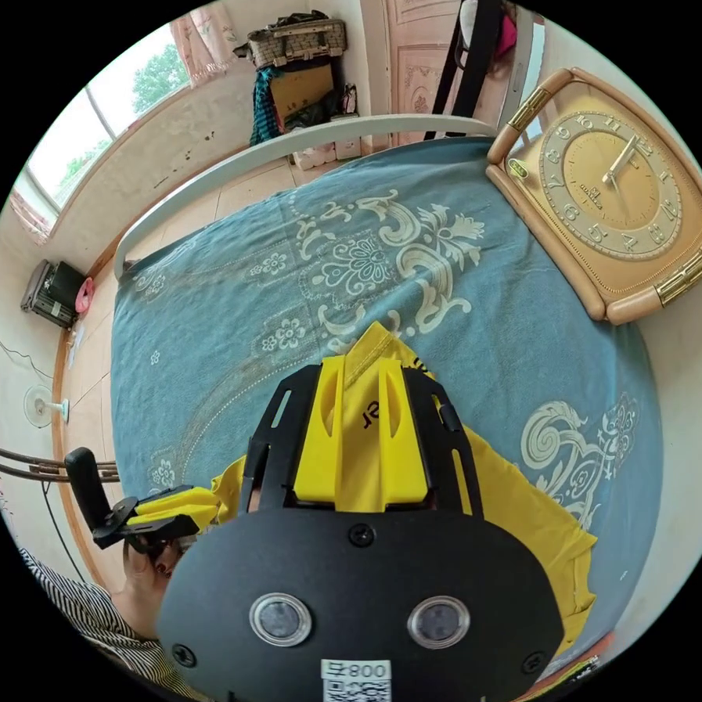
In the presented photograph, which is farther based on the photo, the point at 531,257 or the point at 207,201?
the point at 207,201

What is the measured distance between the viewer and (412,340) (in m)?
0.239

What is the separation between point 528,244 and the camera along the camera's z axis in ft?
0.843

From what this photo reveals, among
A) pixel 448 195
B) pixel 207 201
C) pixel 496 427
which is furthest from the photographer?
pixel 207 201

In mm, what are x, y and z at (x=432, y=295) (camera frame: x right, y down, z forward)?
(98, -69, 252)

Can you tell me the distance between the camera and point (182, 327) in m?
0.291

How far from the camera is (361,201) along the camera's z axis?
31.5 cm

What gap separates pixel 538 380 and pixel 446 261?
192 mm

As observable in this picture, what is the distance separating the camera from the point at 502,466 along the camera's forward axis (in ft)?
0.581

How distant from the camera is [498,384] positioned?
21.1cm

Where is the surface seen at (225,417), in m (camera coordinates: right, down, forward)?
(-0.157, 0.079, 0.241)

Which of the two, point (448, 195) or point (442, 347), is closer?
point (442, 347)

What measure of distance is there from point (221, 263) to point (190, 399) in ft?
0.716

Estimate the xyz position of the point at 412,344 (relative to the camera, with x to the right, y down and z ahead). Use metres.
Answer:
(0.067, -0.008, 0.238)

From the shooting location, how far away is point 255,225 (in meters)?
0.333

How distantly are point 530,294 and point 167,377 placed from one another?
541 millimetres

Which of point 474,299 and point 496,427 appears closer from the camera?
point 496,427

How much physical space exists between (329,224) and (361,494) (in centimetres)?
35.9

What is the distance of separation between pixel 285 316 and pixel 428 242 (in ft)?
0.717

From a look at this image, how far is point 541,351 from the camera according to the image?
0.212m

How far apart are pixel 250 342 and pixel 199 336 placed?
0.318ft

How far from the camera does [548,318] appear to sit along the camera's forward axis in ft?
0.728

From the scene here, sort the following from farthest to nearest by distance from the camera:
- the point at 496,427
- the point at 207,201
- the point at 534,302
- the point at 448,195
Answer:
1. the point at 207,201
2. the point at 448,195
3. the point at 534,302
4. the point at 496,427
